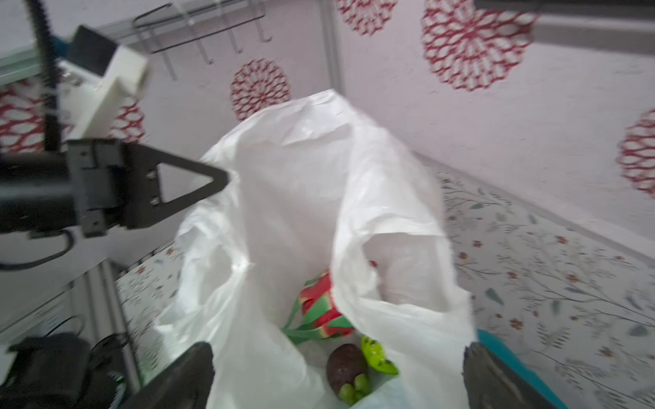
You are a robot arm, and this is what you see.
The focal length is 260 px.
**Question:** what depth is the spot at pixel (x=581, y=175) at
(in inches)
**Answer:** It's 17.8in away.

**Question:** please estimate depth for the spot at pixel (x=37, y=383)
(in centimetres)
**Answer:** It's roughly 31.3cm from the lens.

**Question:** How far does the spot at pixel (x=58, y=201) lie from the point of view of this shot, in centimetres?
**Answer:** About 19.4cm.

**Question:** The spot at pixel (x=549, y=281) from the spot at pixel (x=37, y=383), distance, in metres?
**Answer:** ~0.708m

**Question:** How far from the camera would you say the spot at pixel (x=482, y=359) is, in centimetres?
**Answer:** The spot at pixel (x=482, y=359) sits about 8.1cm away.

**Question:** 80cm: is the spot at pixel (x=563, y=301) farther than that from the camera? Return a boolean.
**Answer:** false

